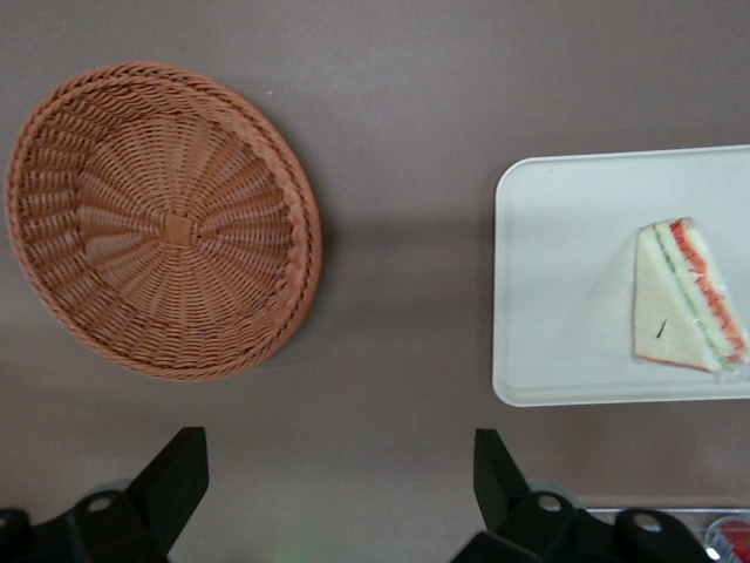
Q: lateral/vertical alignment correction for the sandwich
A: 0.29m right, 0.00m up
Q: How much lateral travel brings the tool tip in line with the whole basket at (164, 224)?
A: 0.20m left
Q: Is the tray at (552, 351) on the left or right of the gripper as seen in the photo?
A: right
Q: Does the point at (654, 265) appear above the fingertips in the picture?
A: yes
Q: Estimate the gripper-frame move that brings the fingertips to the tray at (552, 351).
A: 0.20m right, 0.07m down, 0.32m forward
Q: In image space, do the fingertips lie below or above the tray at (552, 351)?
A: below
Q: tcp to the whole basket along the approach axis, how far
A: 0.31m
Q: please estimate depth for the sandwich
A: 0.40m
